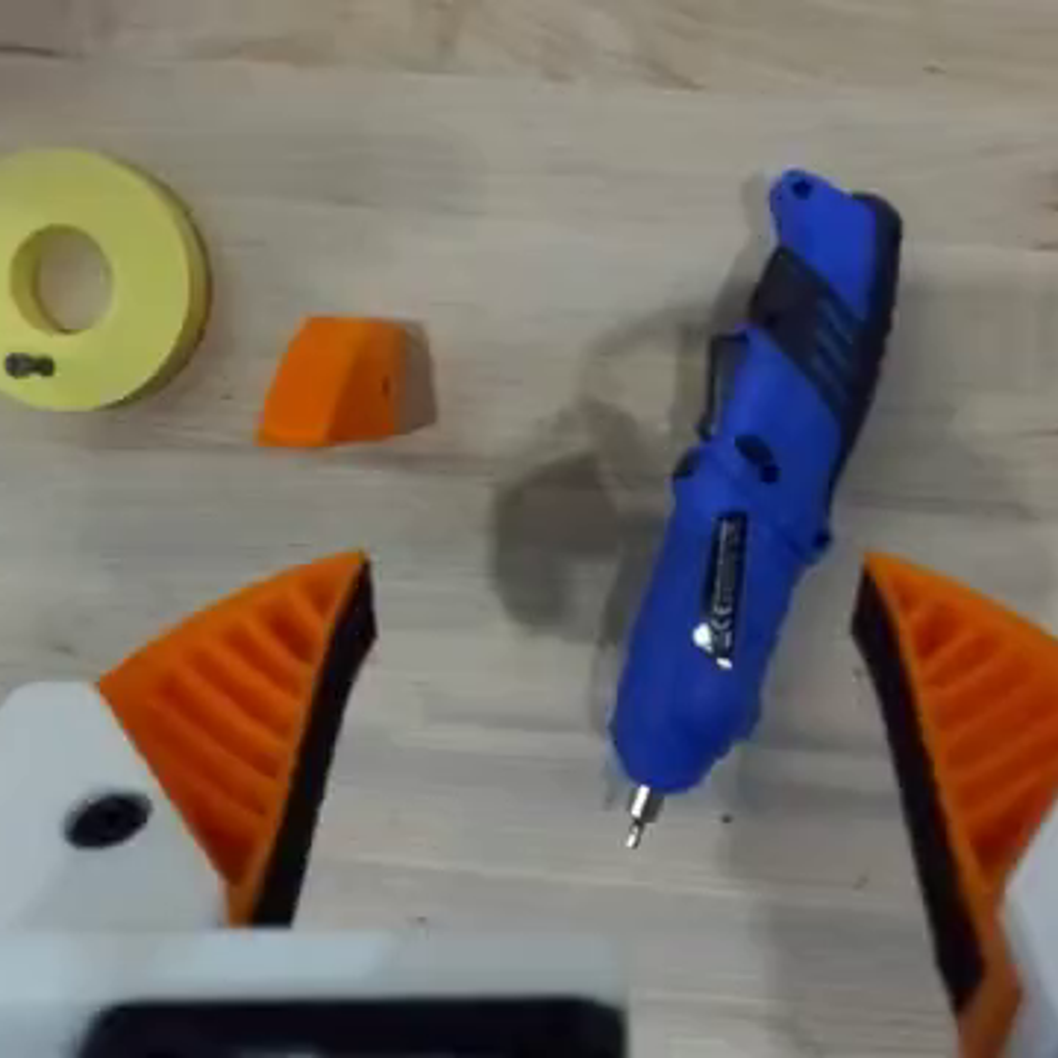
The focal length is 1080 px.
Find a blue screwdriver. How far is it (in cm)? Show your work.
Pixel: (774, 504)
Edges: (663, 799), (846, 191)
Span in pixels = sqrt((846 - 663)^2 + (799 - 191)^2) = 635 px
True span ≈ 20.4 cm
Depth = focal length * true span / span in pixels = 1080 * 20.4 / 635 = 34.7 cm
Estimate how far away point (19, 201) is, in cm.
36.6
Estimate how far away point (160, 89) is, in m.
0.374
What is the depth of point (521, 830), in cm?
39.9
